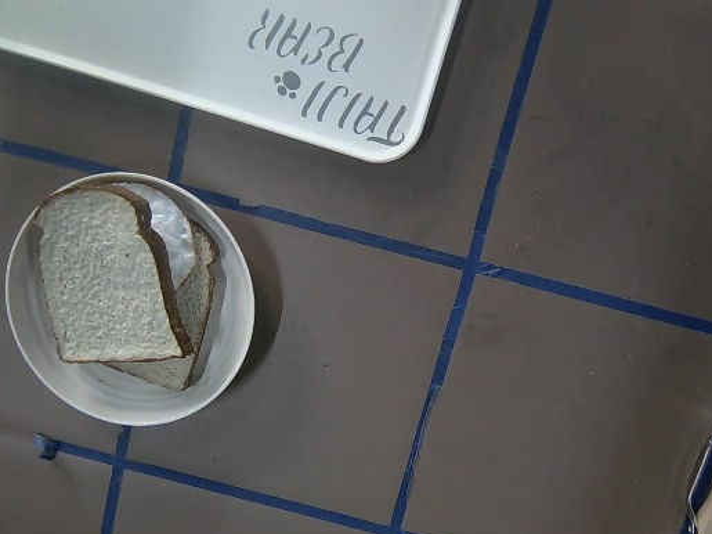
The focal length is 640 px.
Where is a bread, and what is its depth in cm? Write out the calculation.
Position in the image: (112, 303)
Endpoints: (81, 187), (128, 359)
Size in pixels = sqrt((128 - 81)^2 + (359 - 187)^2) = 178 px
Physical size ≈ 13.3 cm
Distance = focal length * physical size / size in pixels = 640 * 13.3 / 178 = 47.8 cm
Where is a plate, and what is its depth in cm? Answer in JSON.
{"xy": [108, 394], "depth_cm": 53.7}
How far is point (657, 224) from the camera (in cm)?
49.6
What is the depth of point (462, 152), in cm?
49.4
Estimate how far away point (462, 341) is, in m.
0.522
